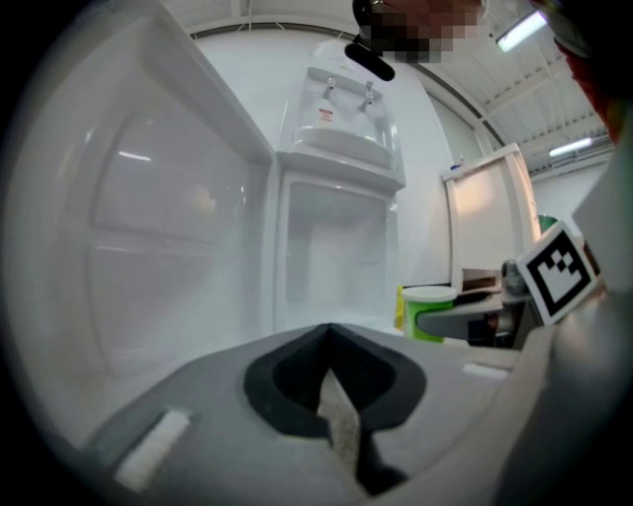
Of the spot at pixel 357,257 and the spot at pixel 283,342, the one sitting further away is the spot at pixel 357,257.
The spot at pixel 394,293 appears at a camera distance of 0.323m.
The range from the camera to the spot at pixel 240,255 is 0.194m.
